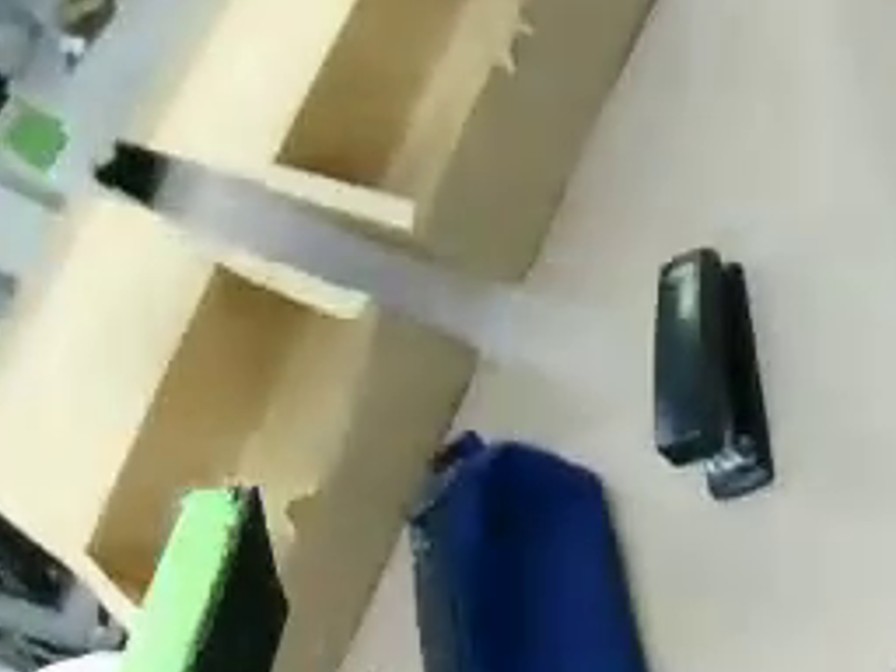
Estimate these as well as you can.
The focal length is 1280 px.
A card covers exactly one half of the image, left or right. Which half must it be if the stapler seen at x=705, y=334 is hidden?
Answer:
Right
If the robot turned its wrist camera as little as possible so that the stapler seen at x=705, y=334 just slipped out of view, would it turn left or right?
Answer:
Left
